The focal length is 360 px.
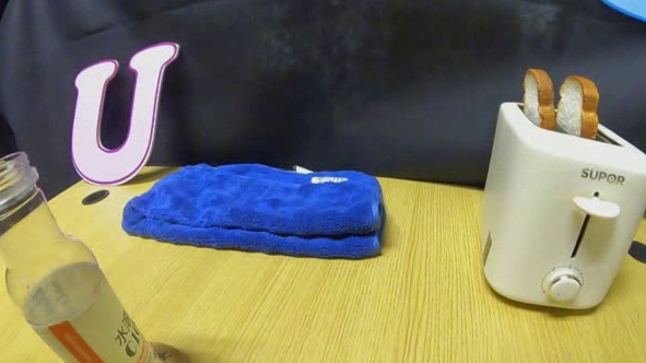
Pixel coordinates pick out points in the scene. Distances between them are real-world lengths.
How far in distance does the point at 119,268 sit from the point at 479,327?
39.1 cm

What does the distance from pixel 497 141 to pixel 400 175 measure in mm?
202

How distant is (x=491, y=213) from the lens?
1.045ft

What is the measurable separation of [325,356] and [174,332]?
13.7cm

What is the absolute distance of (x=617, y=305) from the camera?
23.0 centimetres

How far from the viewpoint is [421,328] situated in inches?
9.73

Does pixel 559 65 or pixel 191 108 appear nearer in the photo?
pixel 559 65

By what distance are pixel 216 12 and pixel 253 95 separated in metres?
0.181

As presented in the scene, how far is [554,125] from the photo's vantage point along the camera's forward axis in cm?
26.2

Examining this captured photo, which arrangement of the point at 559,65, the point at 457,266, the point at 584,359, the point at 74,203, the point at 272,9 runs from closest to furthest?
the point at 584,359 < the point at 457,266 < the point at 559,65 < the point at 272,9 < the point at 74,203

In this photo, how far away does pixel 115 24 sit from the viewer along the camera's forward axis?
21.50 inches

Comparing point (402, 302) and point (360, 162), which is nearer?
point (402, 302)

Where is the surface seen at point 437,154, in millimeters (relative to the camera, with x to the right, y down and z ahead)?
(167, -49, 500)

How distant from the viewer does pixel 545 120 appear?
26.5 cm

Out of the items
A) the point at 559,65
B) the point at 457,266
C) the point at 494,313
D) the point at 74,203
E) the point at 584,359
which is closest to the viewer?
the point at 584,359

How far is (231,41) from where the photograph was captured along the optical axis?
1.709ft

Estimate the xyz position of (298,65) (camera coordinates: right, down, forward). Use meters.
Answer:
(-0.040, -0.204, 0.514)

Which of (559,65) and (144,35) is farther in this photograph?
(144,35)

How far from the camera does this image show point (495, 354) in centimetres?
20.9

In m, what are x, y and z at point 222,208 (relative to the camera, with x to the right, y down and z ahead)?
(-0.121, 0.033, 0.408)

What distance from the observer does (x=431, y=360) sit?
21.4 centimetres

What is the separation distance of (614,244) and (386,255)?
22.5 centimetres

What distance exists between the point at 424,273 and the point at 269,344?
0.166m
